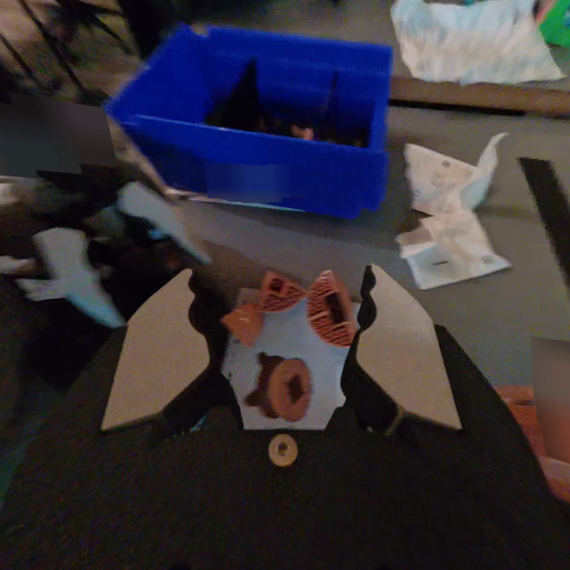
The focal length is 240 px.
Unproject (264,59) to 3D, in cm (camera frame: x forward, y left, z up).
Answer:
(33.5, 2.9, 31.6)

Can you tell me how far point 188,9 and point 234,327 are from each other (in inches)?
26.91

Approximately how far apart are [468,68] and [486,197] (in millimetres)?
218

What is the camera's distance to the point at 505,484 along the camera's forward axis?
0.05 m

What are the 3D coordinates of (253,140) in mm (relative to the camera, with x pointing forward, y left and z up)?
(229, 30, 138)

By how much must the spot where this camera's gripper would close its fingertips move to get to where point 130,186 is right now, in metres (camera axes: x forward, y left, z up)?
(0.056, 0.128, 0.072)

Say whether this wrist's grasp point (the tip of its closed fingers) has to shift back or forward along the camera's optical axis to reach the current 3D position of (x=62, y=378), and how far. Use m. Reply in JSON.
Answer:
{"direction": "forward", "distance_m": 0.083}

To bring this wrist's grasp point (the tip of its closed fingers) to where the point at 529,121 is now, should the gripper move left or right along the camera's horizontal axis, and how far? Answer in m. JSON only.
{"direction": "right", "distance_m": 0.412}

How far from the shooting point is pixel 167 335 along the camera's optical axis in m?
0.08

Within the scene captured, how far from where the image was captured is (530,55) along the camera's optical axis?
0.39 m

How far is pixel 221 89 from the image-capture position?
0.38m

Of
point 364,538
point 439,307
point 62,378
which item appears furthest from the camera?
point 439,307

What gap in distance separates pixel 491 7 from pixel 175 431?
72.8cm

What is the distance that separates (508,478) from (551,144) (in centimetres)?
56.3

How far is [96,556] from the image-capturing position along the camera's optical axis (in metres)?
0.04

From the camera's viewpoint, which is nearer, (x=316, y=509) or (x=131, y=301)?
(x=316, y=509)

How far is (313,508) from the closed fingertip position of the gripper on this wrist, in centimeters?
11.3

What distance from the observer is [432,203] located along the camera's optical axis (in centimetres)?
32.1

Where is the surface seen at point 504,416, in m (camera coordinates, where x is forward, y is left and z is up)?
(0.059, -0.054, -0.032)

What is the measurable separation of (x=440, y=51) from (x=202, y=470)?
60.6cm

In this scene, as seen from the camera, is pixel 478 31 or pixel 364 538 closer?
pixel 364 538

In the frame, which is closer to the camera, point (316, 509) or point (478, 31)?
point (316, 509)

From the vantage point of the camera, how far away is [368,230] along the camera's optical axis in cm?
31.3

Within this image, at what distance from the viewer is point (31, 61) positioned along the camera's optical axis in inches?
65.89

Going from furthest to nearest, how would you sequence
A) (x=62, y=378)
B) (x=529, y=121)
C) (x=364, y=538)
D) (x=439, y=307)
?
(x=529, y=121)
(x=439, y=307)
(x=62, y=378)
(x=364, y=538)

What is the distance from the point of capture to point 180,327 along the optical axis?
0.275 feet

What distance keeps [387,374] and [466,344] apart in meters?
0.25
